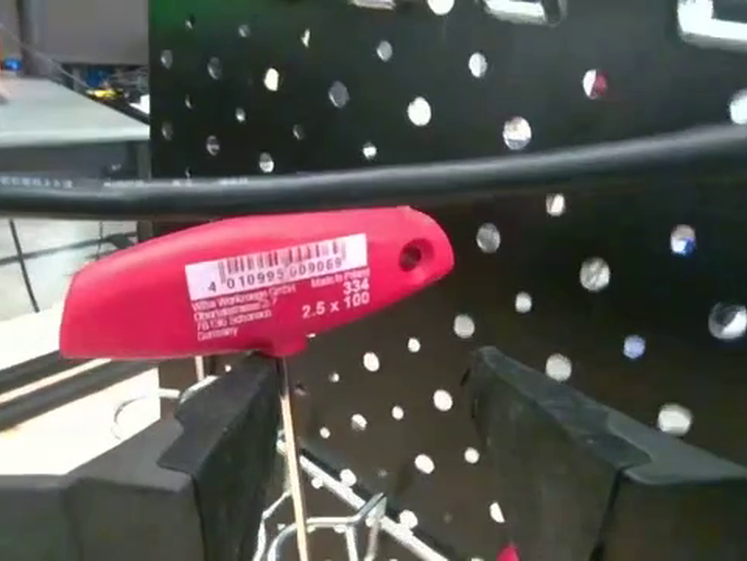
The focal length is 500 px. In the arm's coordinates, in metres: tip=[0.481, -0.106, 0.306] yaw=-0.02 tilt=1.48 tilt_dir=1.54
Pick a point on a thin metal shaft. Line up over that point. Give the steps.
Thin metal shaft: pixel (282, 363)
Where the gripper would land: (380, 365)
Gap right in the picture ≈ -0.021 m
Gap up in the picture ≈ -0.006 m
Picture right, in the arm's axes = (cos(yaw), sin(yaw)) = (cos(-0.02), sin(-0.02)) = (1.000, -0.020)
Picture up, in the arm's axes = (-sin(yaw), cos(yaw)) = (0.020, 1.000)
Move = gap right * picture right + gap up * picture up = -0.021 * (1.000, -0.020) + (-0.006) * (0.020, 1.000) = (-0.021, -0.006) m
Target = tip + move = (0.481, -0.106) + (-0.021, -0.006) = (0.460, -0.112) m
Length of the move = sqrt((-0.021)^2 + (-0.006)^2) = 0.022 m
Already lined up (within 0.02 m)? 0.022 >= 0.02, so no
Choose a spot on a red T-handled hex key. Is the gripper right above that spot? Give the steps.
Red T-handled hex key: pixel (245, 282)
Where the gripper would land: (380, 365)
Gap right in the picture ≈ -0.028 m
Gap up in the picture ≈ -0.009 m (measured in the arm's xy plane; from this camera angle, the point appears above the landing spot)
Picture right, in the arm's axes = (cos(yaw), sin(yaw)) = (cos(-0.02), sin(-0.02)) = (1.000, -0.020)
Picture up, in the arm's axes = (-sin(yaw), cos(yaw)) = (0.020, 1.000)
Move = gap right * picture right + gap up * picture up = -0.028 * (1.000, -0.020) + (-0.009) * (0.020, 1.000) = (-0.028, -0.008) m
Target = tip + move = (0.481, -0.106) + (-0.028, -0.008) = (0.453, -0.114) m
Length of the move = sqrt((-0.028)^2 + (-0.008)^2) = 0.029 m
Lined up (within 0.02 m)? 0.029 >= 0.02, so no
